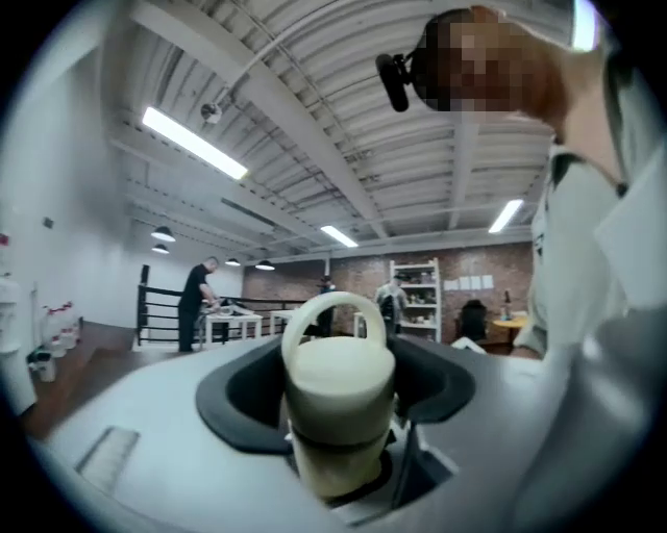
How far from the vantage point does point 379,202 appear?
2.889 metres

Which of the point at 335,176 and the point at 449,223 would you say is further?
the point at 449,223

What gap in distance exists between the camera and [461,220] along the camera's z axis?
2898 millimetres

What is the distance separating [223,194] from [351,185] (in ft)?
7.041

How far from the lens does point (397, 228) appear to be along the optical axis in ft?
12.484

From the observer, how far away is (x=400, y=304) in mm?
2693

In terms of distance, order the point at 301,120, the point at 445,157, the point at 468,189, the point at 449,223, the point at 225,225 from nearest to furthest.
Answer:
the point at 301,120
the point at 445,157
the point at 468,189
the point at 449,223
the point at 225,225

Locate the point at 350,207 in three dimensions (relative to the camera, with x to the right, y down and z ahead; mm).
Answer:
(322, -1158, 3153)

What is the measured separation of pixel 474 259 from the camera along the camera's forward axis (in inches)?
118.36

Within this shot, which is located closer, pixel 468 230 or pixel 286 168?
pixel 286 168

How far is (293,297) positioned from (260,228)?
273.2cm

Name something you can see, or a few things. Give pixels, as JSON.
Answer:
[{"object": "looped lid", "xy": [341, 359]}]

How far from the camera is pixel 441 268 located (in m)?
3.400

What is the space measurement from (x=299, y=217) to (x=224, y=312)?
266.0 cm

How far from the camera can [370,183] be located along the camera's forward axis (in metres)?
2.390

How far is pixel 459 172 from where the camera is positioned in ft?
5.189

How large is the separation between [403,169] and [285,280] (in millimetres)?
5142

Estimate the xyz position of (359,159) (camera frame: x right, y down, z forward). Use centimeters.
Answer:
(32.7, -142.4, 191.5)
